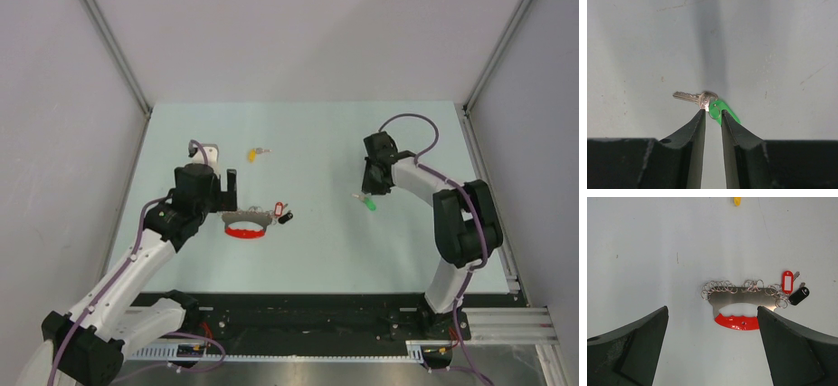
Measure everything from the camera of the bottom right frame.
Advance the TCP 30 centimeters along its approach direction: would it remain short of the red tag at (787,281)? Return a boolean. False
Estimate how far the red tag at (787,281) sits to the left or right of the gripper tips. 15.6 centimeters to the right
